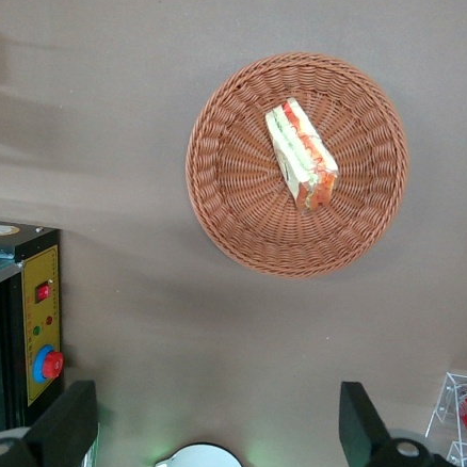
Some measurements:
I need the width of the reddish-brown wicker basket. Measure in cm.
Answer:
29.1
Distance between the sandwich at (301, 154) and the red button at (43, 292) please
Measure in cm.
Answer:
42.9
Please tell me whether the sandwich or the reddish-brown wicker basket is farther from the camera.
Answer:
reddish-brown wicker basket
